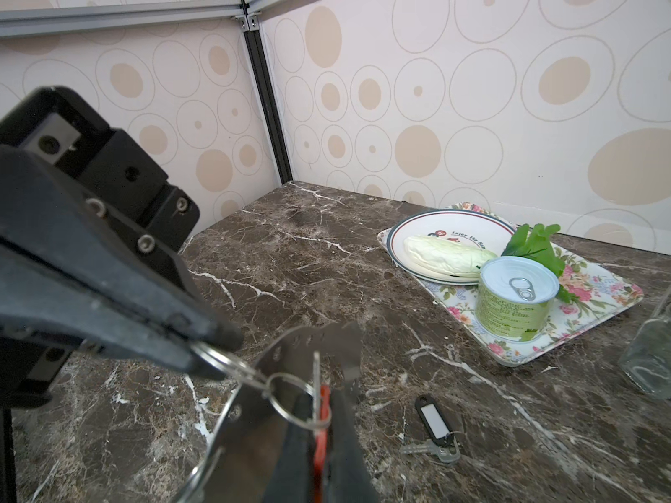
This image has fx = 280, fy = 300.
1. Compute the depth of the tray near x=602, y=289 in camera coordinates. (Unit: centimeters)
I'd estimate 38.1 cm.
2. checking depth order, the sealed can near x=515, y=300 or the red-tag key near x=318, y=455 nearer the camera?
The red-tag key is closest.
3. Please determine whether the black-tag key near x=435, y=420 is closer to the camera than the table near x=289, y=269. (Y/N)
Y
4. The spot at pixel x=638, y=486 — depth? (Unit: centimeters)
23.3 cm.
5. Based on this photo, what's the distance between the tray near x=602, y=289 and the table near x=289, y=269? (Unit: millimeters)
Best guess: 449 mm.
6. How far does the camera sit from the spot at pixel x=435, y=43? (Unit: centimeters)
Somewhere near 50.0 cm.
